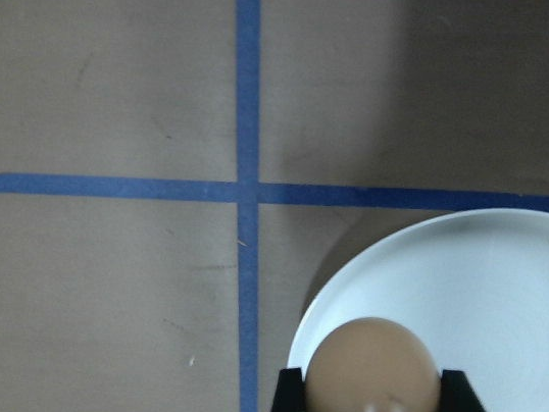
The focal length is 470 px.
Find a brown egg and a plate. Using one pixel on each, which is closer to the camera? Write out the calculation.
Brown egg: at (372, 395), depth ≈ 12.5 cm
Plate: at (527, 316), depth ≈ 22.9 cm
Compare the depths: 12.5 < 22.9
Closer to the camera: brown egg
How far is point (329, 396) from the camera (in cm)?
12.9
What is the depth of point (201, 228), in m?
0.221
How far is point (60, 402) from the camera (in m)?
0.261
